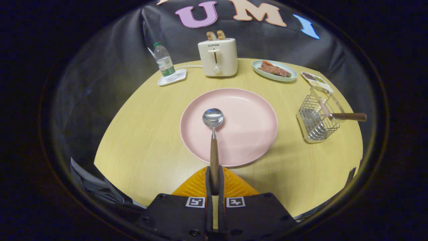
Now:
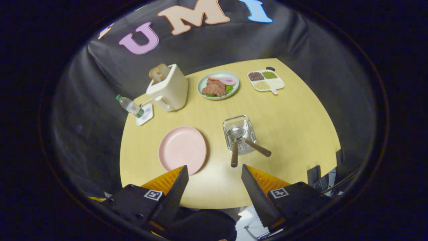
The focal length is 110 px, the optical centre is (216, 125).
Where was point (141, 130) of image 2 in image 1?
[161, 90]
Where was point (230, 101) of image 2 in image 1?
[290, 86]
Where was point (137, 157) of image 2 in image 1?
[137, 121]
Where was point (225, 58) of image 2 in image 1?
[276, 55]
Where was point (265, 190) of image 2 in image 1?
on the gripper
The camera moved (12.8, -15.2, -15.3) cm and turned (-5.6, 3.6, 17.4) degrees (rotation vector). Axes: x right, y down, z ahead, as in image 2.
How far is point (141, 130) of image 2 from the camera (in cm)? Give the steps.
Same point in image 1: (161, 90)
Lens distortion: too large to triangulate
Depth ≈ 52.6 cm
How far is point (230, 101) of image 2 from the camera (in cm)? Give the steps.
Same point in image 1: (290, 86)
Lens distortion: too large to triangulate
Depth ≈ 46.6 cm
